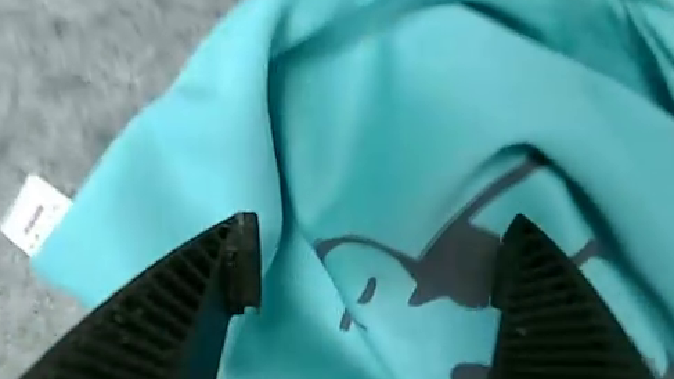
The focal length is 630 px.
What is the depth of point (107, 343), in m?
0.091
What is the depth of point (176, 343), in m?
0.092
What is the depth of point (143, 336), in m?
0.093
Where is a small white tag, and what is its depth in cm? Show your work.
Pixel: (35, 216)
Edges: (11, 241), (52, 186)
Apparent size = √((52 − 11)² + (241 − 186)²) = 69 px
Real size ≈ 1.7 cm
Depth = focal length × real size ÷ apparent size = 630 × 1.7 ÷ 69 = 15.5 cm
